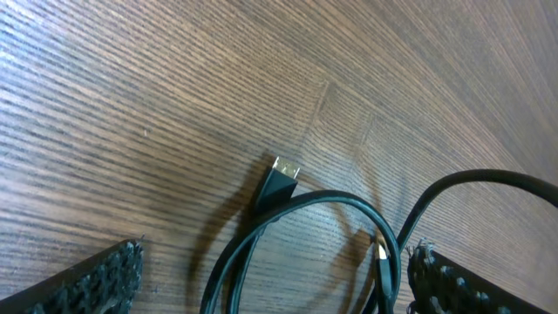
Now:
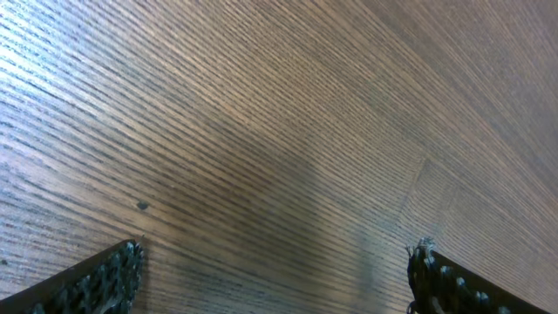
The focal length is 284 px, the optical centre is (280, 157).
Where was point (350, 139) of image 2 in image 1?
[218, 54]
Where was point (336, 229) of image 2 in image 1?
[210, 169]
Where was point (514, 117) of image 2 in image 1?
[439, 39]
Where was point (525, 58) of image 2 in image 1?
out of view
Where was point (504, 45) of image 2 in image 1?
out of view
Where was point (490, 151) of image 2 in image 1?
[412, 77]
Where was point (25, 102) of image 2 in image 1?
out of view
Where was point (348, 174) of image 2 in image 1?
[220, 99]
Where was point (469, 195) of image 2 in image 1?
[390, 127]
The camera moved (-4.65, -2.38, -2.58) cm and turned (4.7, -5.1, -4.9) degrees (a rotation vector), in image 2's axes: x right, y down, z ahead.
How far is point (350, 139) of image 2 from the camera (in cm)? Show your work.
Match in image 1: (218, 54)
Lens distortion: small
Without the rotation = (218, 54) rotated by (-4.7, 5.1, 4.9) degrees = (253, 77)
Shift in x = 253 - 350 = -97 px
Pixels from centre = 253 - 280 = -27 px
Depth = (focal length * move right - pixels from centre * move ahead) / shift = (284 * (-4.65) - (-27) * (-2.58)) / (-97) = (-1320.6 - 69.66) / (-97) = -1390.26 / (-97) = 14.3 cm
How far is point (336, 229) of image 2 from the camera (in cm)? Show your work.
Match in image 1: (210, 169)
Lens distortion: small
Without the rotation = (210, 169) rotated by (-4.7, 5.1, 4.9) degrees = (234, 187)
Shift in x = 234 - 336 = -102 px
Pixels from centre = 234 - 280 = -46 px
Depth = (focal length * move right - pixels from centre * move ahead) / shift = (284 * (-4.65) - (-46) * (-2.58)) / (-102) = (-1320.6 - 118.68) / (-102) = -1439.28 / (-102) = 14.1 cm
